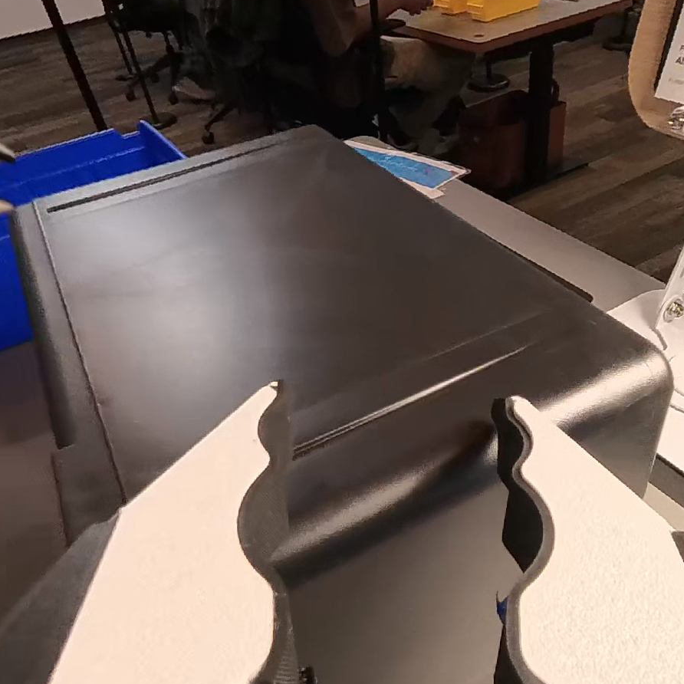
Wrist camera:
From where the picture was taken, the surface at (612, 525) is about 0.09 metres away.
The scene depth at the surface at (122, 21) is 4.20 metres.
From the lens, the surface at (613, 10) is about 2.44 metres away.
